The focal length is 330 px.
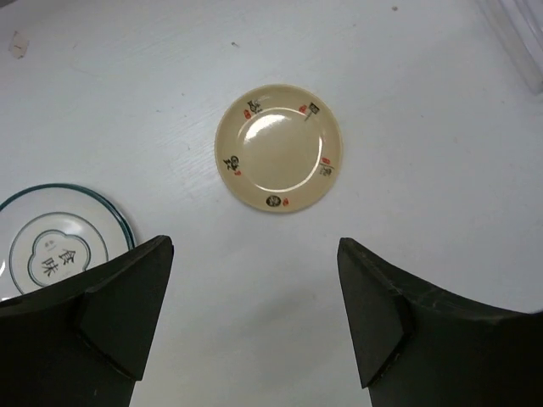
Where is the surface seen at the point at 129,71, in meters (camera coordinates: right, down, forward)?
(-0.165, -0.165, 0.403)

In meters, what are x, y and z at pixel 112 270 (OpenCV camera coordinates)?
(-0.046, 0.020, 0.101)

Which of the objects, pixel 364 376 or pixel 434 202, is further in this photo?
pixel 434 202

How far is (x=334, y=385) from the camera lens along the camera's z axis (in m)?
0.413

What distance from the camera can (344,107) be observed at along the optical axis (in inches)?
16.15

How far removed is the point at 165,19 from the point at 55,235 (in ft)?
0.966

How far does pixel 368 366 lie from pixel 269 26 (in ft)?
1.336

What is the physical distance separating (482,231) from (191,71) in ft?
1.356

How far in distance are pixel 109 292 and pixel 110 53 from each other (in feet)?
1.313

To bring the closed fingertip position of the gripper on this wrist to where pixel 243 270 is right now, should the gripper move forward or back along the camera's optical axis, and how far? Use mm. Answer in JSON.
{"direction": "forward", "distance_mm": 259}

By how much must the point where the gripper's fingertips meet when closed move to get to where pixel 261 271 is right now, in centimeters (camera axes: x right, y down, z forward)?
(0.1, 6.3, 26.0)

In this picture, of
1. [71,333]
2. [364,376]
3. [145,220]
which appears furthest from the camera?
[145,220]

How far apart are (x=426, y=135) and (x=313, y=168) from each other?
0.486ft

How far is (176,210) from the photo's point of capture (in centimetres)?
40.6

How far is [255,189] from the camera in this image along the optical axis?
40.6 cm

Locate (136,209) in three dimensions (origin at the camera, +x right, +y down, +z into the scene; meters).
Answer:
(-0.157, 0.003, 0.404)

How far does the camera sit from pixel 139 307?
115 mm

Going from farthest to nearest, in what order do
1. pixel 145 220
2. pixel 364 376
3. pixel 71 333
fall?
1. pixel 145 220
2. pixel 364 376
3. pixel 71 333

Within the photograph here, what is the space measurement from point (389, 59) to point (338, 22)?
78mm

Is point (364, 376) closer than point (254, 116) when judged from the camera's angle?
Yes

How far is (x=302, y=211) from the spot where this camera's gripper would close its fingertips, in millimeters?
266

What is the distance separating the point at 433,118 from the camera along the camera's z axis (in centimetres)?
41.3

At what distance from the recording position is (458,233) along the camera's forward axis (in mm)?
415

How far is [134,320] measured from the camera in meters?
0.110

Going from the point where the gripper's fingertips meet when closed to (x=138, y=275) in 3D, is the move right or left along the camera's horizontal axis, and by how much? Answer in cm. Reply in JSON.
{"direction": "left", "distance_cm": 3.8}

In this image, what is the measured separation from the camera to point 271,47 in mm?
407
